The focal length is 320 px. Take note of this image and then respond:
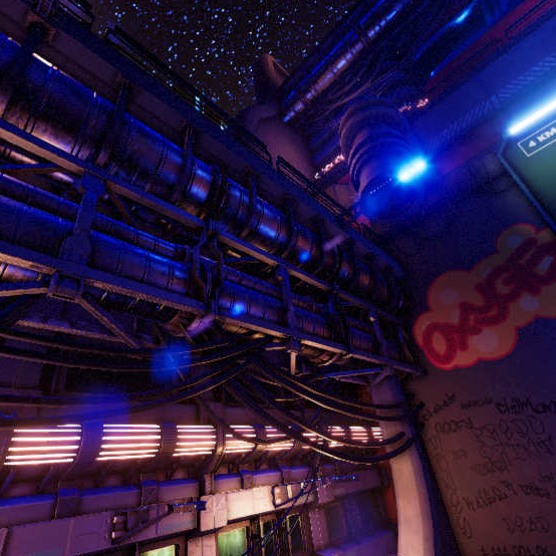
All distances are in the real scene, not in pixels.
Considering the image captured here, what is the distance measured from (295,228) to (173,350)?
17.4 ft

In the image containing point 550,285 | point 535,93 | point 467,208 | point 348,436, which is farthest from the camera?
point 535,93

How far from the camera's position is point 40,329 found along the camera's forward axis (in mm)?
7778

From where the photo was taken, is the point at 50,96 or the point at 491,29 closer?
the point at 50,96

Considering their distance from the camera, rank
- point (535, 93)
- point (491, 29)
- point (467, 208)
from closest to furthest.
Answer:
point (467, 208), point (535, 93), point (491, 29)

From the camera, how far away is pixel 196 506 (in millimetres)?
5402

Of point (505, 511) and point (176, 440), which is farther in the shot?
point (505, 511)

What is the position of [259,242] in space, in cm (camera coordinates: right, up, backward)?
(-52, 99, -887)

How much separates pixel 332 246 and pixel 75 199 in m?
7.73

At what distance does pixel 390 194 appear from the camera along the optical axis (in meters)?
13.5

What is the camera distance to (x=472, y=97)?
1755cm

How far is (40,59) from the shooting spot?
18.3 ft

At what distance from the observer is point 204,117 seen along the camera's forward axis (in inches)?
318

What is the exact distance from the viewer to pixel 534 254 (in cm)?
1215

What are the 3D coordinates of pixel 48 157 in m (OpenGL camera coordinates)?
(-3.90, 2.06, -5.44)

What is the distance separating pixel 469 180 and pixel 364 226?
16.5 feet

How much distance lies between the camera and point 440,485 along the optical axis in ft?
39.2

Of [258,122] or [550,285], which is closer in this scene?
[550,285]

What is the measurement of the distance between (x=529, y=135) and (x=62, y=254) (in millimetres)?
16496

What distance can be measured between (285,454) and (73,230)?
33.1 ft

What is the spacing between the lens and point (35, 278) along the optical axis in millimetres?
4971

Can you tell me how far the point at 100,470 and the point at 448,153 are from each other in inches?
823

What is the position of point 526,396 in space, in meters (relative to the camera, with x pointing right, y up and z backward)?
(8.50, -4.07, -11.04)
